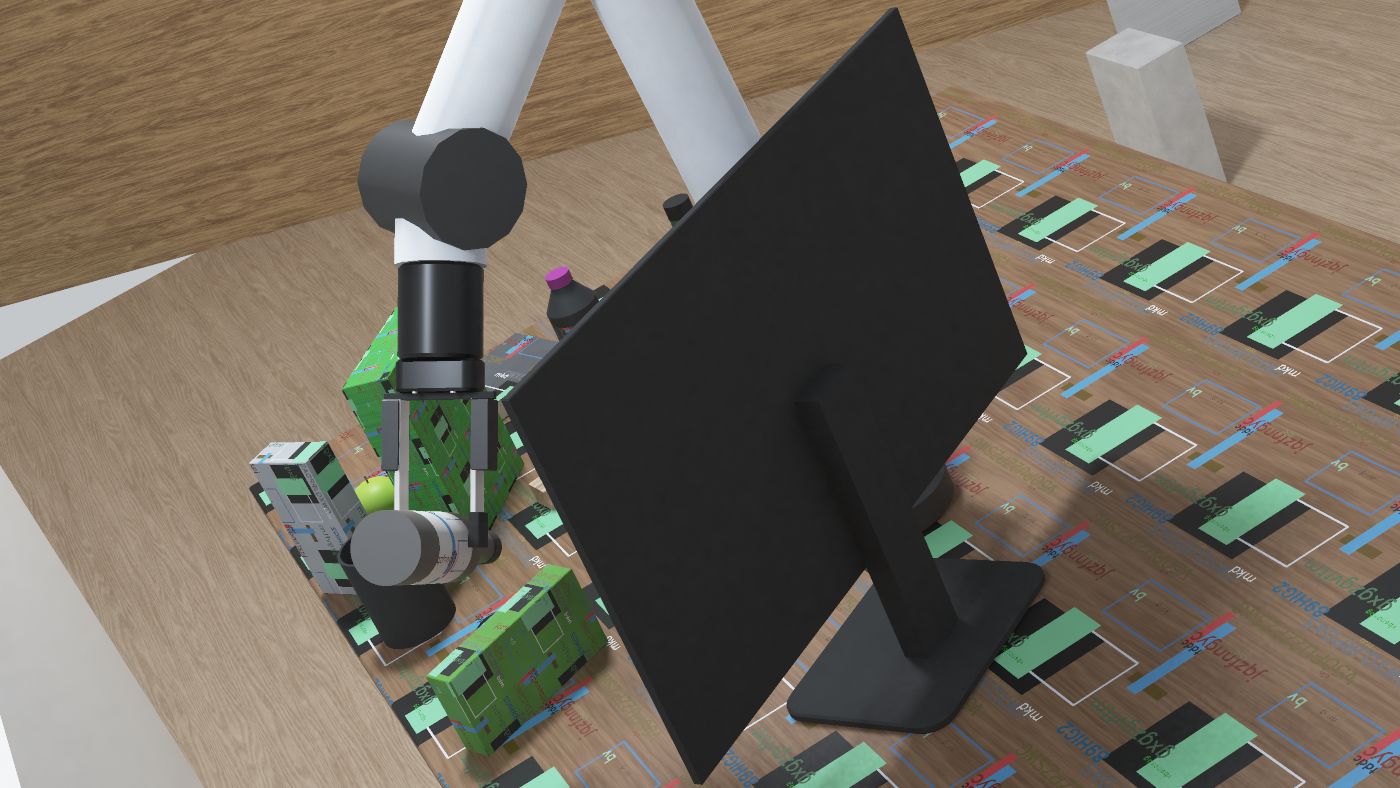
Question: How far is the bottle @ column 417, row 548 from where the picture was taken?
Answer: around 178 cm

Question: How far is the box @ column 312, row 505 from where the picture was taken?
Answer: around 240 cm

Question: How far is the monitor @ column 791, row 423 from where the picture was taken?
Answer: around 184 cm

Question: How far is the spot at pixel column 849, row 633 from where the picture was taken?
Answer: around 202 cm

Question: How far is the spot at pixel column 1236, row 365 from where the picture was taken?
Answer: around 217 cm

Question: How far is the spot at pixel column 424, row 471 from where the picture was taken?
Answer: around 240 cm

